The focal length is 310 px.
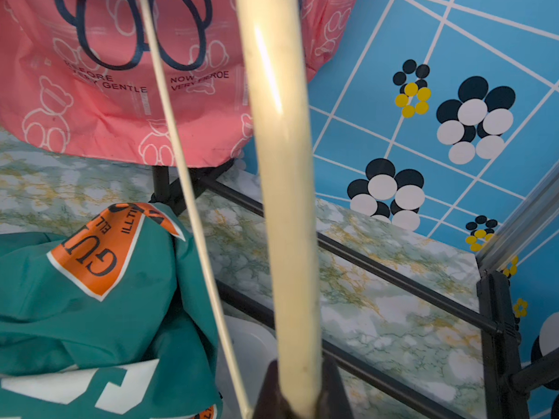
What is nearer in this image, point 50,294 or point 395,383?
point 50,294

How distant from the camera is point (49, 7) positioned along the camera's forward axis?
0.704 ft

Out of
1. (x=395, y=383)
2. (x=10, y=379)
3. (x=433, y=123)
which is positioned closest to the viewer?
(x=10, y=379)

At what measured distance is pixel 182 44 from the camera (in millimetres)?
260

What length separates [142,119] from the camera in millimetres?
301

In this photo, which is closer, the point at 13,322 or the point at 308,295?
the point at 308,295

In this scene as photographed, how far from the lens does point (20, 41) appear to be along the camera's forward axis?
0.826 ft

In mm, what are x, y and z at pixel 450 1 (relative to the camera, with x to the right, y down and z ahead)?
(232, -264, 408)

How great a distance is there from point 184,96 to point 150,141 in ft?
0.188

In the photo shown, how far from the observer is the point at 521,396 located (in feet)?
1.331

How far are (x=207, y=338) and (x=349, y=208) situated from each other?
0.457m

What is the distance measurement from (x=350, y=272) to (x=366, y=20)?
36.7 cm

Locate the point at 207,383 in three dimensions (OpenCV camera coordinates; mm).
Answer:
(-50, 113, 223)

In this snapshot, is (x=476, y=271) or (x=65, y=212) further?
(x=476, y=271)

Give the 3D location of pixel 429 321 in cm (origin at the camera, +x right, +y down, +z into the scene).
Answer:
(24.0, 16.5, 49.5)

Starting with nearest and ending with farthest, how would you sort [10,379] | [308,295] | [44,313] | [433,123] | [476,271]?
[308,295] → [10,379] → [44,313] → [433,123] → [476,271]

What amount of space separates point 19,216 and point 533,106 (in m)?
0.768

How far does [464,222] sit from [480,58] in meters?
0.290

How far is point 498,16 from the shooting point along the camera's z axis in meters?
0.404

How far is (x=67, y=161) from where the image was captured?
21.50 inches

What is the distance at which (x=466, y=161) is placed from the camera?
0.531 m

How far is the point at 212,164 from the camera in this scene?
36.7 centimetres

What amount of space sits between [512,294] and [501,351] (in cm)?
15.4
